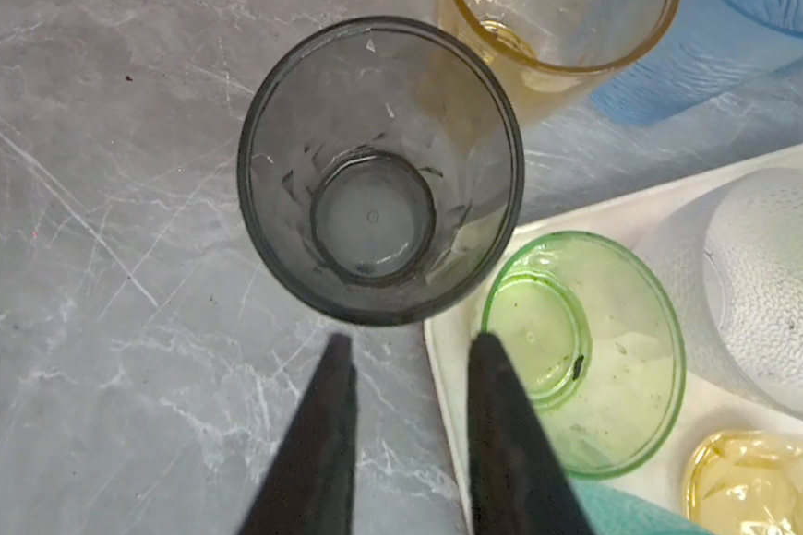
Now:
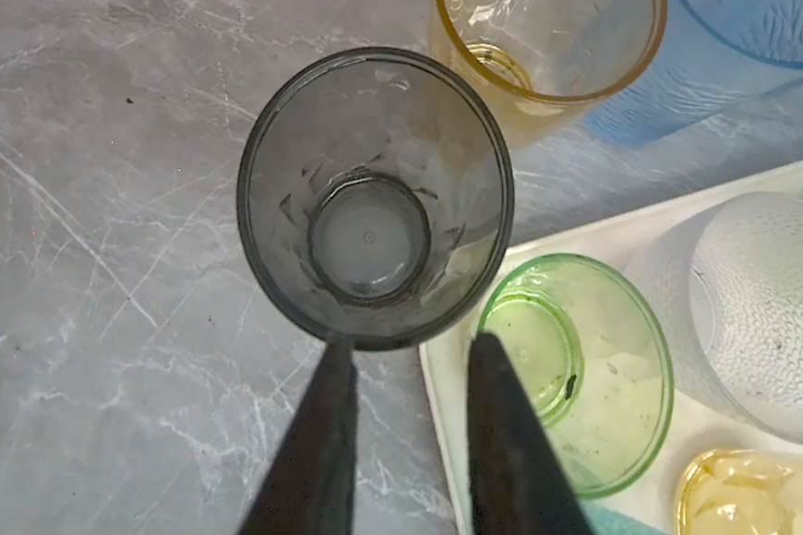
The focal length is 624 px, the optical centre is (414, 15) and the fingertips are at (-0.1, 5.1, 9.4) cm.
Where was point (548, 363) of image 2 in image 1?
[555, 344]
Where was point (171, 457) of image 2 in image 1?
[172, 436]
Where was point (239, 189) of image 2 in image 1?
[240, 166]
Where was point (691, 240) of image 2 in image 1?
[702, 219]
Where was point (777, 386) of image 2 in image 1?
[790, 366]
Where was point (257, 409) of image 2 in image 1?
[260, 388]
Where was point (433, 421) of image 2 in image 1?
[438, 401]
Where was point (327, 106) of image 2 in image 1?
[329, 82]
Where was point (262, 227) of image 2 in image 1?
[264, 204]
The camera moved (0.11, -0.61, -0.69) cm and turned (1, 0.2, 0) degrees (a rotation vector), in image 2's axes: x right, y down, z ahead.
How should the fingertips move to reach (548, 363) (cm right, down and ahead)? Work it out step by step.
Same point in image 1: (555, 344)
Lens distortion: small
Corrected for the turn = (555, 344) rotated by (-1, -0.2, 0) degrees = (554, 358)
Disparity in x = 554 − 548 = 6 px, too small to triangulate
Depth by eye ≈ 29.2 cm
Right of the camera ≈ 6.3 cm
Down from the camera ≈ 15.3 cm
From the fingertips = (right, down, depth) − fingertips = (6.3, 15.3, 29.2) − (-0.1, 5.1, 9.4) = (6.4, 10.2, 19.8) cm
If I closed now, would that point be between the fingertips? no
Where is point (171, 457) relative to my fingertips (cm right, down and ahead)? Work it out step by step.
Same point in image 1: (172, 436)
Lens distortion: small
Corrected for the turn = (172, 436) rotated by (-1, -0.2, 0) degrees = (167, 453)
Disparity in x = 167 − 171 = -4 px, too small to triangulate
Depth by eye ≈ 27.2 cm
Right of the camera ≈ -10.6 cm
Down from the camera ≈ 18.0 cm
From the fingertips = (right, down, depth) − fingertips = (-10.6, 18.0, 27.2) − (-0.1, 5.1, 9.4) = (-10.5, 12.9, 17.8) cm
If I closed now, would that point be between the fingertips? no
